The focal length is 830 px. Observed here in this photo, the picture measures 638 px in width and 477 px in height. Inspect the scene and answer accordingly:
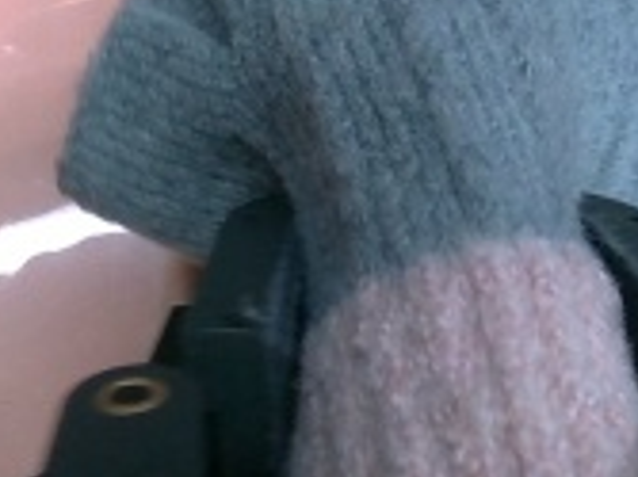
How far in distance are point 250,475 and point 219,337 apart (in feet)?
0.042

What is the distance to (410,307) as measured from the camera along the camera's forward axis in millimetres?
77

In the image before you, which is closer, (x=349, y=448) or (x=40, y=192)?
(x=349, y=448)

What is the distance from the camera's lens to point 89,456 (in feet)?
0.212

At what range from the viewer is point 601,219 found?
9.1cm

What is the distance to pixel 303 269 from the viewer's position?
0.293ft

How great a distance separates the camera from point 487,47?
0.292 ft

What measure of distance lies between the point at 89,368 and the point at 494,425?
0.123 metres

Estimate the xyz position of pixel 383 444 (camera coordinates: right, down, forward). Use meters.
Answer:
(0.006, 0.017, 0.071)

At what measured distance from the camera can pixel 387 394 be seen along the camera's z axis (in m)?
0.073

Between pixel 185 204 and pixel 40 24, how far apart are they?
0.355 feet

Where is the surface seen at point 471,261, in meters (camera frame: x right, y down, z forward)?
(0.015, 0.002, 0.078)

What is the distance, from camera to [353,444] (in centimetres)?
7.2

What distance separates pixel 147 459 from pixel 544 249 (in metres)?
0.041

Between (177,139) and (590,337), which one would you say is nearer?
(590,337)

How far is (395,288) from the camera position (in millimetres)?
79

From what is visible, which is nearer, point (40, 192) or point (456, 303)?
point (456, 303)

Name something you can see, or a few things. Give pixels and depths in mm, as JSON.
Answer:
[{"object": "knitted glove", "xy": [414, 40], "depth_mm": 89}]
